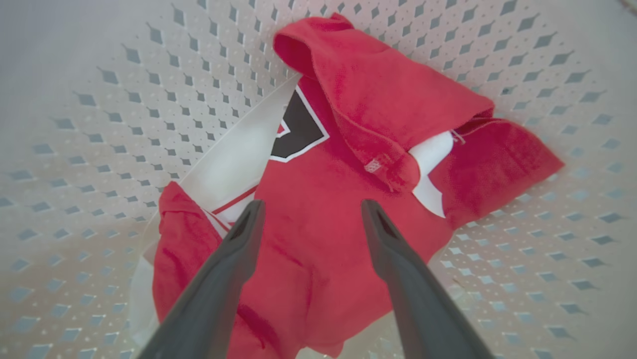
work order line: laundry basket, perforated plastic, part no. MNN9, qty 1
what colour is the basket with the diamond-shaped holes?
it's a pale white or light grey.
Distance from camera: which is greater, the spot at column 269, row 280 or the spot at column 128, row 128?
the spot at column 269, row 280
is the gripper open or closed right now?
it's open, with a gap between its two fingers.
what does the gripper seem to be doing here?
it looks like it's reaching into a basket to handle the fabric inside.
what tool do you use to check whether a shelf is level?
a spirit level
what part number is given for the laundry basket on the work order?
the part number is MNN9.
